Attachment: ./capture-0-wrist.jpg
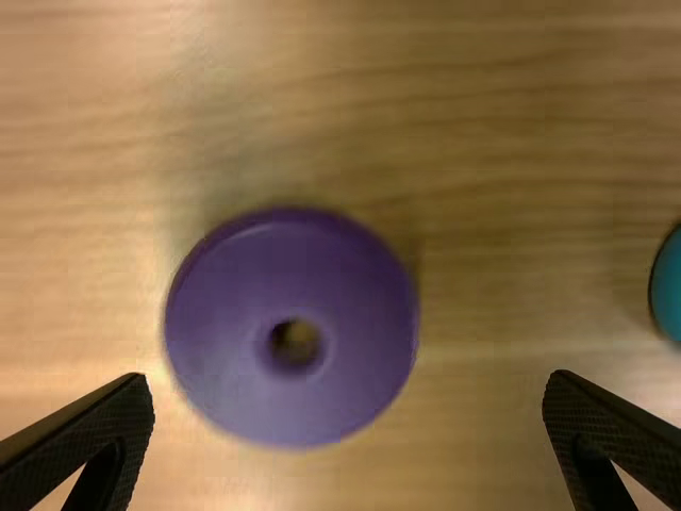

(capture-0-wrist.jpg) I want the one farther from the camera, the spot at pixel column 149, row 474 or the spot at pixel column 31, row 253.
The spot at pixel column 149, row 474 is further away.

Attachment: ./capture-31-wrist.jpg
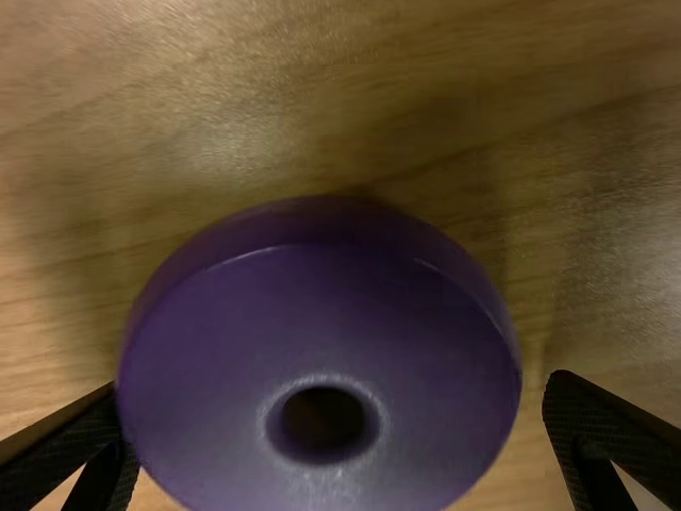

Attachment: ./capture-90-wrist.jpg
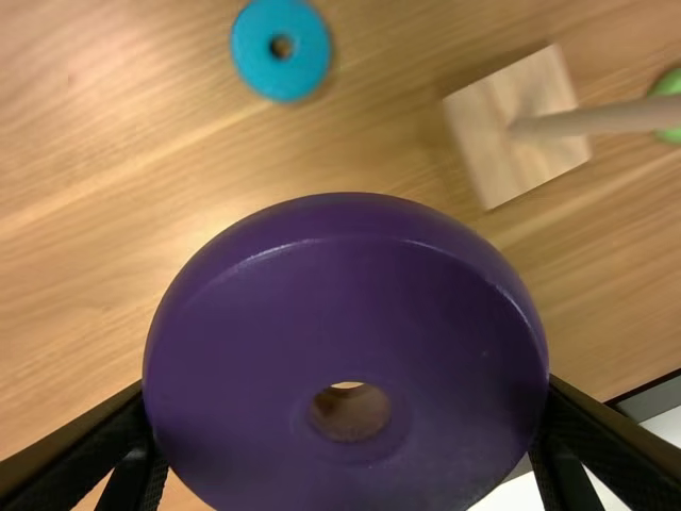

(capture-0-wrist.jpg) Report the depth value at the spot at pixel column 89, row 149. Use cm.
11.7 centimetres from the camera.

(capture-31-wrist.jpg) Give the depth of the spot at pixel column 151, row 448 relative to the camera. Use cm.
The spot at pixel column 151, row 448 sits about 7.5 centimetres away.

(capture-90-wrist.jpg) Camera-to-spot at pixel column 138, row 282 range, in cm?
Close to 30.1 centimetres.

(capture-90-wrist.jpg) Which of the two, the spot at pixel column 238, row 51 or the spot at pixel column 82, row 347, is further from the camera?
The spot at pixel column 82, row 347, by depth.

